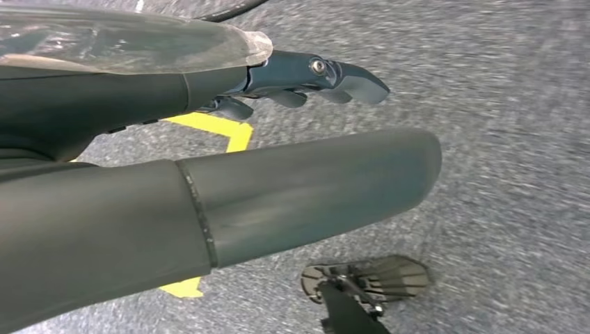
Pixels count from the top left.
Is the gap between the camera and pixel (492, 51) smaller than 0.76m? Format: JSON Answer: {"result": true}
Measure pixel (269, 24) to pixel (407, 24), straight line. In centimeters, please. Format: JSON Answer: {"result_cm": 28.1}
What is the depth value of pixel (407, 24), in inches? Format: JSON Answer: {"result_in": 21.0}
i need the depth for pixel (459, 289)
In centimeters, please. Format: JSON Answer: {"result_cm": 49.3}
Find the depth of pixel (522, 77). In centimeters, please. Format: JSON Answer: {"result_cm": 46.8}
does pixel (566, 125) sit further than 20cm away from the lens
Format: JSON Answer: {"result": true}
